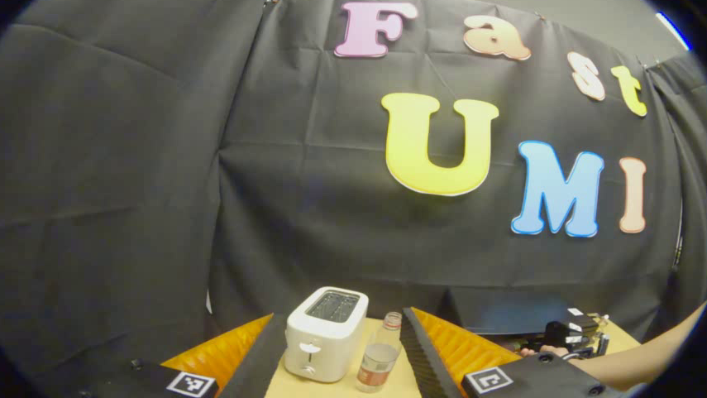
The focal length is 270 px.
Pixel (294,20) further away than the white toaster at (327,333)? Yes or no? yes
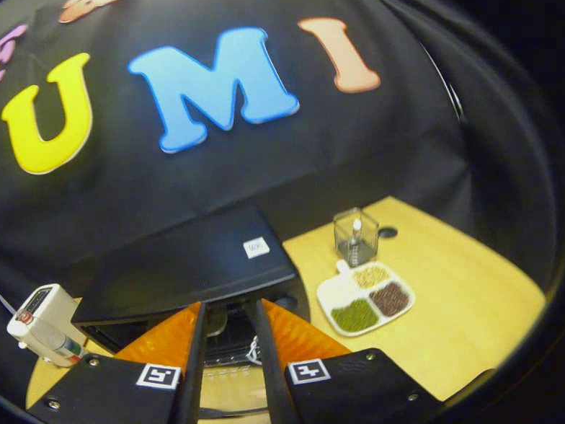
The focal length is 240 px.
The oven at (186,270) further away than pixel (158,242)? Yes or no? no
